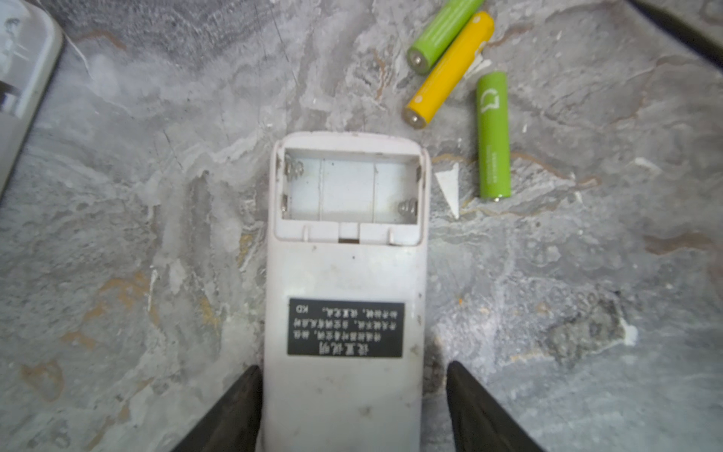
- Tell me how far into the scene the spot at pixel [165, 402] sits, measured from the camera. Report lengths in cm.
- Close to 9.7 centimetres.
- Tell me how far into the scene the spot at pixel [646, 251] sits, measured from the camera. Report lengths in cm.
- Close to 10.4 centimetres.
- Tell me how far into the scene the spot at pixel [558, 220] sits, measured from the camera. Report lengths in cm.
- Close to 10.3 centimetres.
